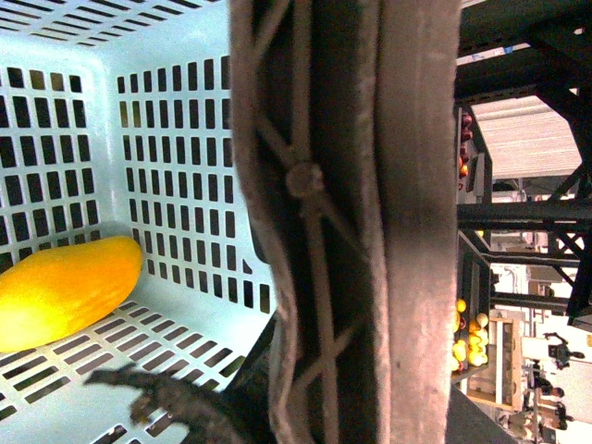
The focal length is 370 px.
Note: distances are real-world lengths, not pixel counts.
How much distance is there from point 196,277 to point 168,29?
18.5 centimetres

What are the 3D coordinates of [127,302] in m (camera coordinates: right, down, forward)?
(-0.144, 0.065, 0.314)

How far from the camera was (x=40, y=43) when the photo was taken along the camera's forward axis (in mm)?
251

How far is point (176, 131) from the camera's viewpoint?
0.281 meters

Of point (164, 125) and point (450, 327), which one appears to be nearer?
point (450, 327)

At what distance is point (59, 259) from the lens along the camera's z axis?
26.1cm

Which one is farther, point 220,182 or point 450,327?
point 220,182

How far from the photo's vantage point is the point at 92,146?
29.8 cm

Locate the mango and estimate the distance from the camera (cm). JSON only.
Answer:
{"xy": [65, 291], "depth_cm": 25.4}

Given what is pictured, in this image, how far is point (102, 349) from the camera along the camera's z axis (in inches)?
10.34

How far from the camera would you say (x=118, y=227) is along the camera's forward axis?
323 millimetres

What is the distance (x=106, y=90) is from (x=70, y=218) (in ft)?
0.351

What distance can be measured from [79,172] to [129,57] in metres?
0.099

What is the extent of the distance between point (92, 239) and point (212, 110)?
154mm

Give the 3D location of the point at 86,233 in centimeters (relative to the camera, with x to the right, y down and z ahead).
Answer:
(-17.5, 0.6, 30.7)

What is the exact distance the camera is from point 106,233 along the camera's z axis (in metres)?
0.319

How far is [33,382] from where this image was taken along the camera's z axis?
0.766ft
